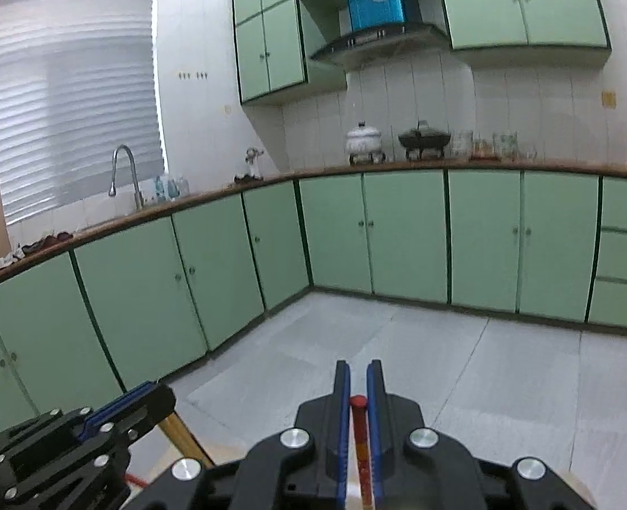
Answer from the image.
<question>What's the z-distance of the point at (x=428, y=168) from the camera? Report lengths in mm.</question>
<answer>1563</answer>
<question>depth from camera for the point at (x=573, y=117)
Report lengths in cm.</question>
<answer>141.1</answer>
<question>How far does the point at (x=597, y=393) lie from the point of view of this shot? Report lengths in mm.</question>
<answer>880</answer>
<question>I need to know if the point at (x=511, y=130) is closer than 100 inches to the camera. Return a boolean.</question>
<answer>true</answer>
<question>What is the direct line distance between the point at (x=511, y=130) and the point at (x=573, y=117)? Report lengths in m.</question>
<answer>0.390</answer>
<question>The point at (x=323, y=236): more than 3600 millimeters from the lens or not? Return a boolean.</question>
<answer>false</answer>
